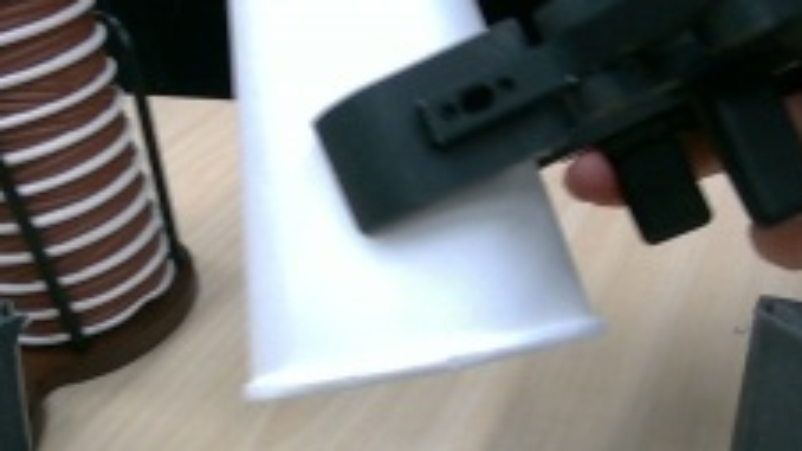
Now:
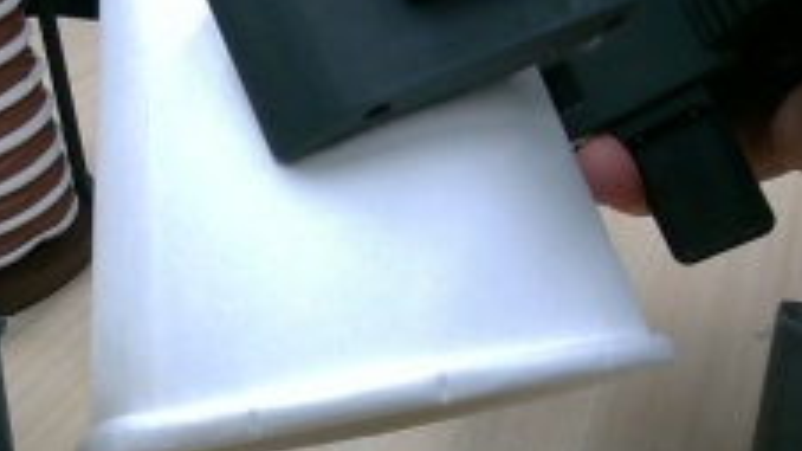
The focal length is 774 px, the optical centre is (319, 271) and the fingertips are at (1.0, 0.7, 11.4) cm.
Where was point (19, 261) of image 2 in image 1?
[128, 320]
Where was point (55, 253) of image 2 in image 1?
[156, 312]
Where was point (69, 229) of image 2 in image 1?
[167, 291]
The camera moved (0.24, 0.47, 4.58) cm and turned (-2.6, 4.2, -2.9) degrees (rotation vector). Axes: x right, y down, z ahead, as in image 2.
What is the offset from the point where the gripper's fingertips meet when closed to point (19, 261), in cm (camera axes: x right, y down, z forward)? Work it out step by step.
Match in image 1: (128, 320)
Lens distortion: small
With the camera's turn undone = (128, 320) rotated by (2.6, -4.2, 2.9) degrees = (66, 274)
Disparity in x = 66 - 19 = 47 px
Pixels from centre = 66 - 319 = -253 px
Depth = (focal length * move right - pixels from centre * move ahead) / disparity = (774 * 0.24 - (-253) * 4.58) / 47 = (185.76 - (-1158.74)) / 47 = 1344.5 / 47 = 28.6 cm
Right of the camera = (x - centre x) * depth / focal length = (19 - 319) * 28.6 / 774 = -11.1 cm
Down from the camera = (y - centre y) * depth / focal length = (261 - 271) * 28.6 / 774 = -0.4 cm
Offset = (right, down, depth) - fingertips = (-11.1, -0.4, 28.6) - (1.0, 0.7, 11.4) = (-12.1, -1.1, 17.2) cm
Between the fingers? no
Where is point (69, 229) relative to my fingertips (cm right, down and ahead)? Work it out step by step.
Match in image 1: (167, 291)
Lens distortion: small
With the camera's turn undone = (167, 291) rotated by (2.6, -4.2, 2.9) degrees = (107, 247)
Disparity in x = 107 - 69 = 38 px
Pixels from centre = 107 - 319 = -212 px
Depth = (focal length * move right - pixels from centre * move ahead) / disparity = (774 * 0.24 - (-212) * 4.58) / 38 = (185.76 - (-970.96)) / 38 = 1156.72 / 38 = 30.4 cm
Right of the camera = (x - centre x) * depth / focal length = (69 - 319) * 30.4 / 774 = -9.8 cm
Down from the camera = (y - centre y) * depth / focal length = (229 - 271) * 30.4 / 774 = -1.6 cm
Offset = (right, down, depth) - fingertips = (-9.8, -1.6, 30.4) - (1.0, 0.7, 11.4) = (-10.8, -2.3, 19.0) cm
Between the fingers? no
